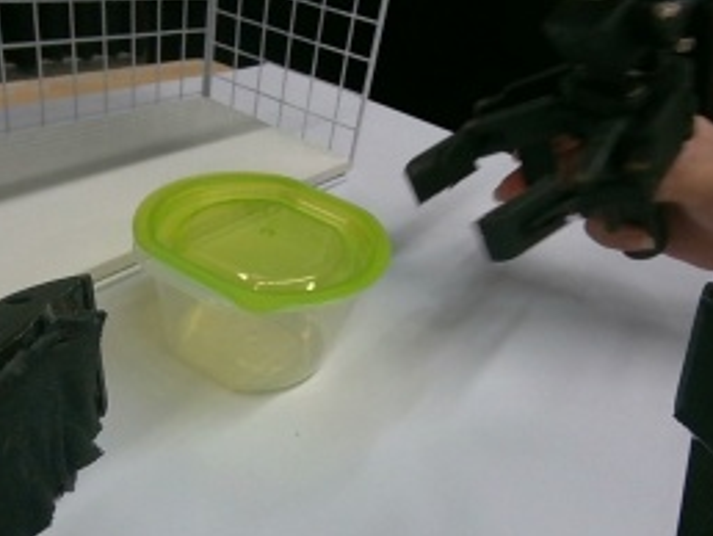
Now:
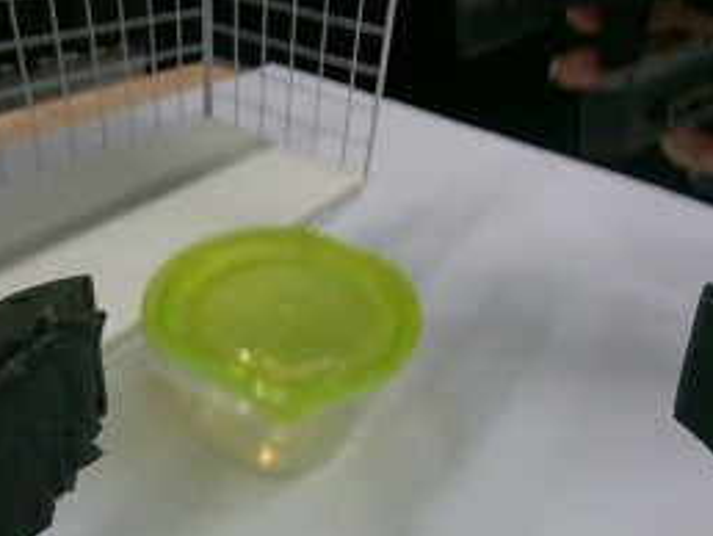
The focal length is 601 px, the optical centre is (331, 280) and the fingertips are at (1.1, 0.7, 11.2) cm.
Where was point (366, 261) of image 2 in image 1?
[342, 206]
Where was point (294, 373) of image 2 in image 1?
[271, 284]
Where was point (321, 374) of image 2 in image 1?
[295, 284]
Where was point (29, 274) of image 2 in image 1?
[28, 207]
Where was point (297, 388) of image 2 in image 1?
[273, 294]
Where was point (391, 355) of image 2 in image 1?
[360, 277]
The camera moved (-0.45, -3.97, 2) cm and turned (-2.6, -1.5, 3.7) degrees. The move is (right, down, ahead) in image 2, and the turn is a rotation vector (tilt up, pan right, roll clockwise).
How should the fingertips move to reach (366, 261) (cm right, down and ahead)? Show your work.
Match in image 1: (342, 206)
Lens distortion: small
Without the rotation = (342, 206) rotated by (2.6, 1.5, -3.7) degrees = (352, 177)
Shift in y = 177 − 261 = -84 px
Pixels from centre = 177 − 280 = -103 px
Depth = (focal length × move down − pixels from centre × move ahead) ÷ shift = (601 × (-3.97) − (-103) × 2) ÷ (-84) = (-2385.97 − (-206)) ÷ (-84) = -2179.97 ÷ (-84) = 26.0 cm
Right of the camera = (x − centre x) × depth ÷ focal length = (366 − 331) × 26.0 ÷ 601 = 1.5 cm
Down from the camera = (y − centre y) × depth ÷ focal length = (261 − 280) × 26.0 ÷ 601 = -0.8 cm
From the fingertips = (right, down, depth) − fingertips = (1.5, -0.8, 26.0) − (1.1, 0.7, 11.2) = (0.4, -1.5, 14.8) cm
Would the fingertips close on that exact spot? no
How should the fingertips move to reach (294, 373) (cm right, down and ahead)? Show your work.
Match in image 1: (271, 284)
Lens distortion: small
Without the rotation = (271, 284) rotated by (2.6, 1.5, -3.7) degrees = (286, 260)
Shift in y = 260 − 373 = -113 px
Pixels from centre = 260 − 280 = -20 px
Depth = (focal length × move down − pixels from centre × move ahead) ÷ shift = (601 × (-3.97) − (-20) × 2) ÷ (-113) = (-2385.97 − (-40)) ÷ (-113) = -2345.97 ÷ (-113) = 20.8 cm
Right of the camera = (x − centre x) × depth ÷ focal length = (294 − 331) × 20.8 ÷ 601 = -1.3 cm
Down from the camera = (y − centre y) × depth ÷ focal length = (373 − 280) × 20.8 ÷ 601 = 3.2 cm
From the fingertips = (right, down, depth) − fingertips = (-1.3, 3.2, 20.8) − (1.1, 0.7, 11.2) = (-2.4, 2.5, 9.6) cm
Would the fingertips close on that exact spot? no
